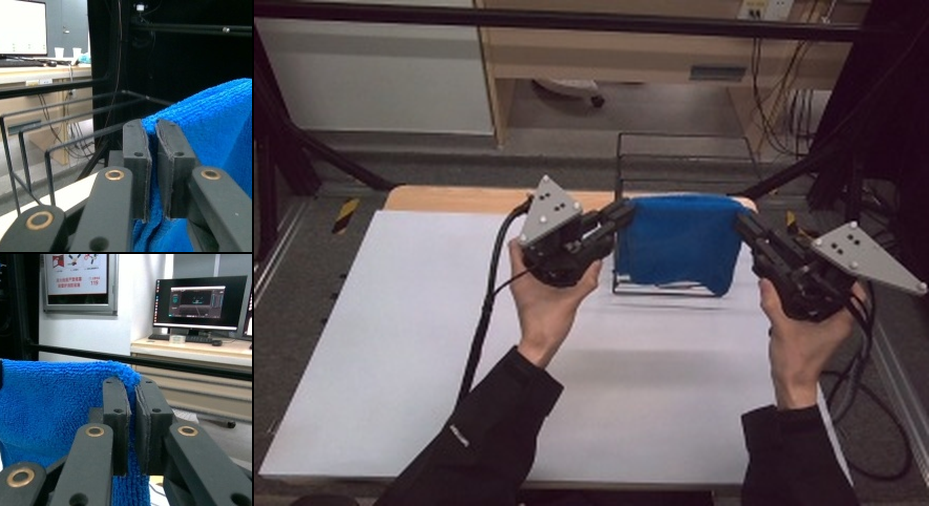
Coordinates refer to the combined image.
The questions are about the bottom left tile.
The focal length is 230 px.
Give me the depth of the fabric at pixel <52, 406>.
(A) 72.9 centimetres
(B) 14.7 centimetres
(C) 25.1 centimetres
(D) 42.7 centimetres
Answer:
B
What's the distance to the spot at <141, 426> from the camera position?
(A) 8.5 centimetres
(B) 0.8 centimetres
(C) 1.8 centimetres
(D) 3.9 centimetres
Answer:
A
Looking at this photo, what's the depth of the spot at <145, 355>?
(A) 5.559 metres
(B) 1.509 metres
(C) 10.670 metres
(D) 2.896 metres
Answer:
B
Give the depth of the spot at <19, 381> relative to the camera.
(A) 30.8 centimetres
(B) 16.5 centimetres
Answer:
B
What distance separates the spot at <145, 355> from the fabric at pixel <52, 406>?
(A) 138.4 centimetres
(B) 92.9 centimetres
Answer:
A
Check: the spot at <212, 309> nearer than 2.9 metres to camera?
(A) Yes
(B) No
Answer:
A
